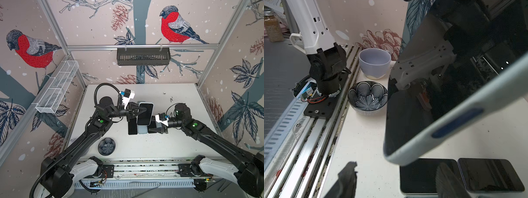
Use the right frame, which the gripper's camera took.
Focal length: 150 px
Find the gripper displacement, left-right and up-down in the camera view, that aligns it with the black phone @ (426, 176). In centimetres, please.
right by 6.9, down by 23.2

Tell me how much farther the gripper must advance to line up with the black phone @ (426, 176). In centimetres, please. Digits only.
15.0

